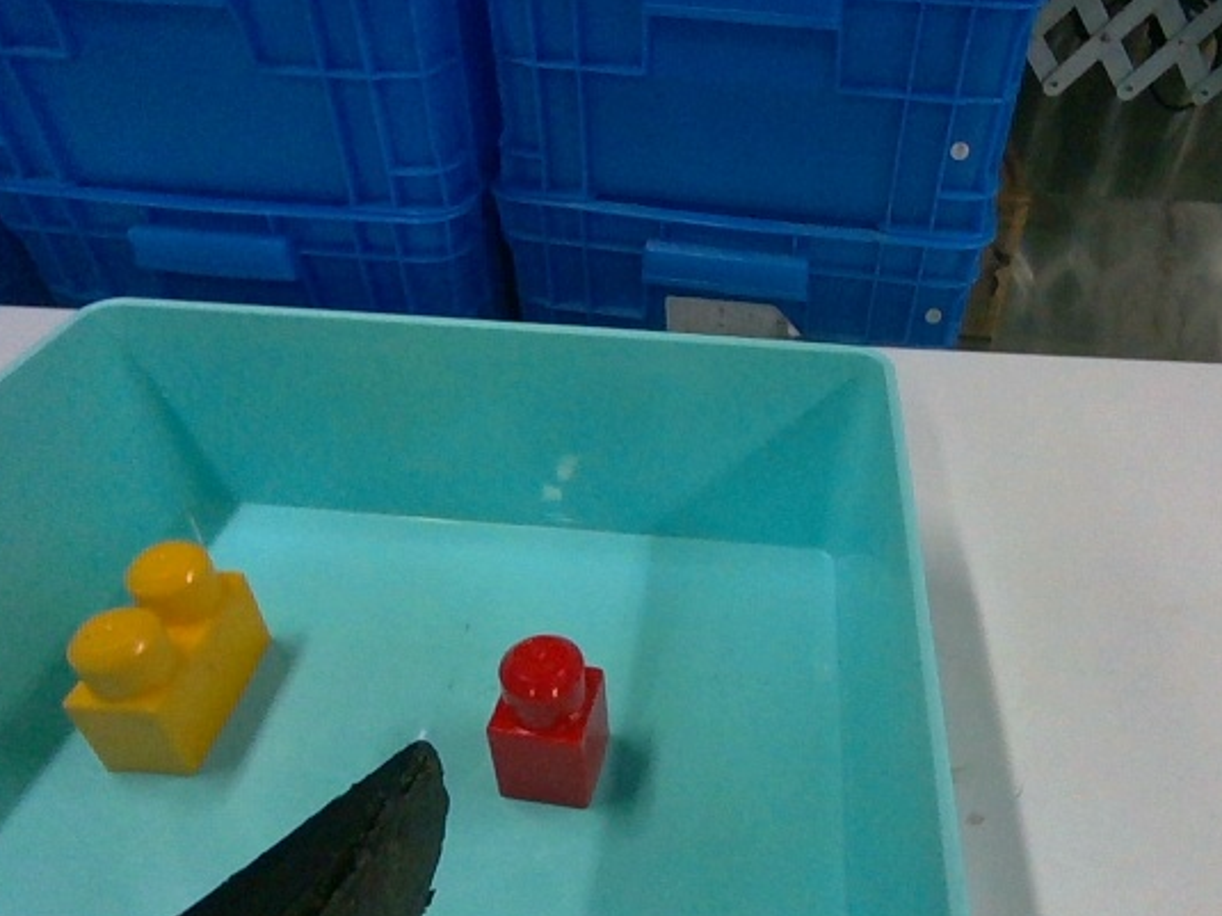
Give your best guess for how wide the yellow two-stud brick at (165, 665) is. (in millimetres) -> About 58 mm.
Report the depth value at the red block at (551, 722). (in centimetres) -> I'd estimate 28.4 cm.
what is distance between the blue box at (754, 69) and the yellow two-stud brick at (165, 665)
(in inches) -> Just about 16.1 in.
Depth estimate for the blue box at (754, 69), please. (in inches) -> About 19.9 in.
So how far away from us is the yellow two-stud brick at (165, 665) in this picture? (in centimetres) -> It's about 29.4 cm away.
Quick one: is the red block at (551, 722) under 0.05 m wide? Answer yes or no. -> yes
